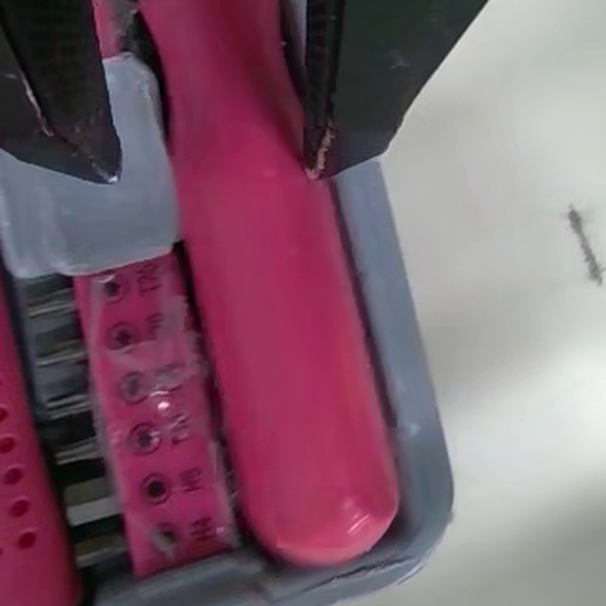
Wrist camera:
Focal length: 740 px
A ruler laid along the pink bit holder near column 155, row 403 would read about 2 inches.
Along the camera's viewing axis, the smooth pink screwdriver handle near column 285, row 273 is 4 inches out.
